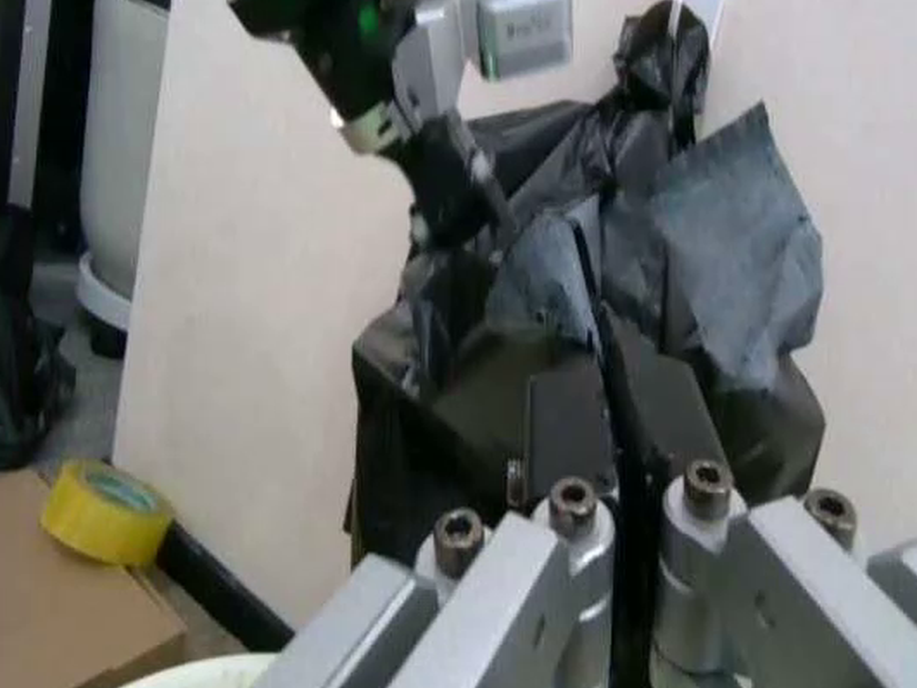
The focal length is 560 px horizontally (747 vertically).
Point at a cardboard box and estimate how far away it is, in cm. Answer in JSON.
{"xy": [82, 626], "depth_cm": 54.5}
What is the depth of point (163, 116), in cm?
68.4
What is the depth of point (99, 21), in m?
0.948
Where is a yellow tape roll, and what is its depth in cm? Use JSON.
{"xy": [101, 512], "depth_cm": 61.0}
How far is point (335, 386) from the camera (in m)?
0.601
